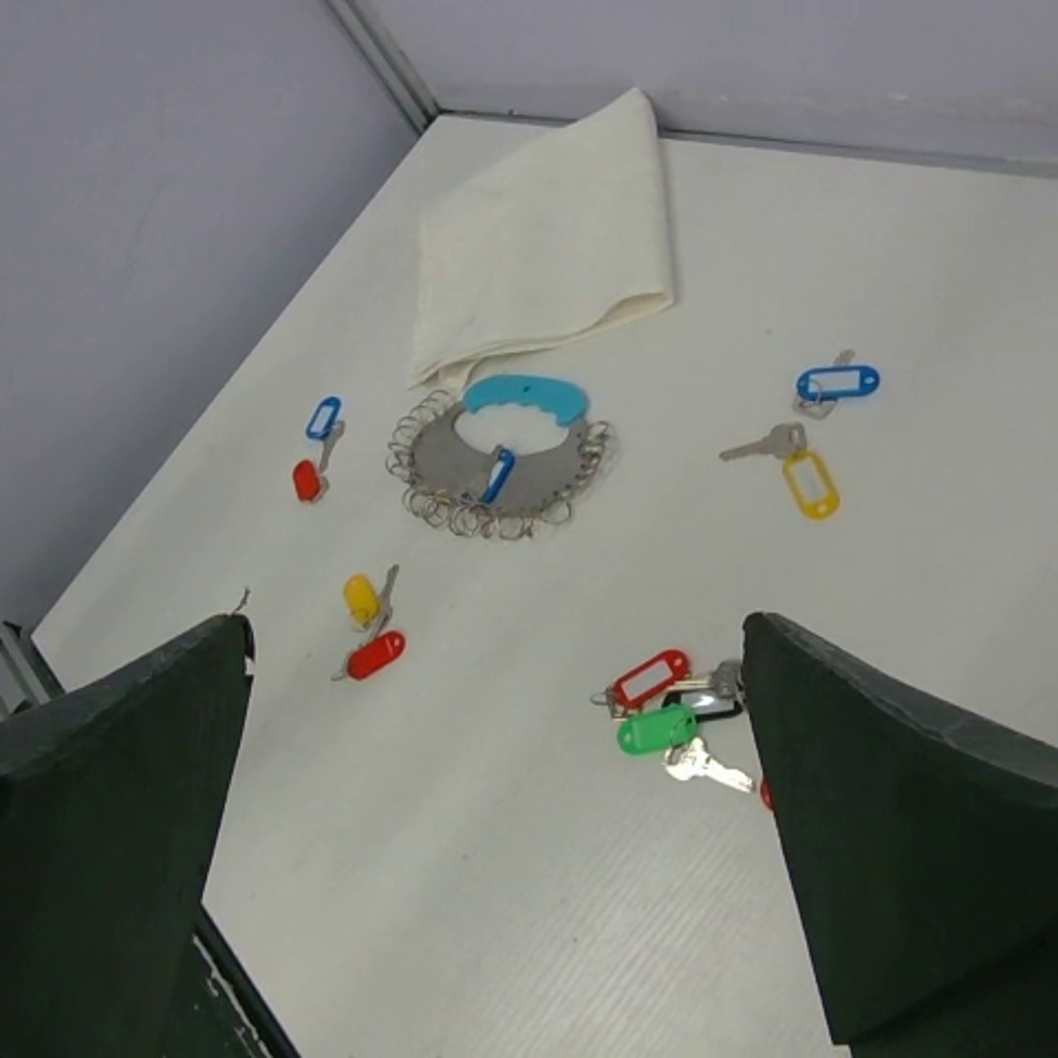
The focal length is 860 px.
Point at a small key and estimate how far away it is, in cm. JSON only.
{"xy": [783, 439], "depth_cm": 53.8}
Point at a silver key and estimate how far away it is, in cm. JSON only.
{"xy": [686, 761], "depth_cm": 47.3}
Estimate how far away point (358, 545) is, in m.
0.684
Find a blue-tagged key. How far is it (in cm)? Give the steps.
Position in the image: (856, 380)
Edge pixels: (796, 387), (879, 378)
Span in pixels = √((879 - 796)² + (387 - 378)²) = 83 px
Real span ≈ 4.9 cm
Distance from the camera = focal length × real span / span in pixels = 860 × 4.9 / 83 = 50.8 cm
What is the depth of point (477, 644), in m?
0.581
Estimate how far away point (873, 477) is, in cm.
49.8
